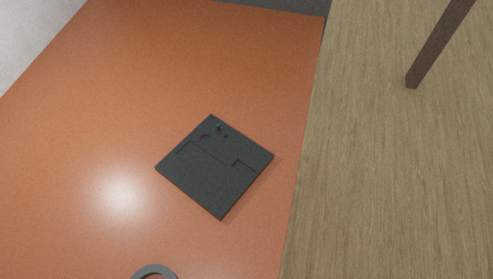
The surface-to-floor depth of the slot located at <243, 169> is 5 millimeters.
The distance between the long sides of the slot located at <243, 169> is 29 millimeters.
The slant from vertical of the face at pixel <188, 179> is 90 degrees.
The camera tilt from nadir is 33 degrees.
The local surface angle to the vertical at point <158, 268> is 90 degrees.
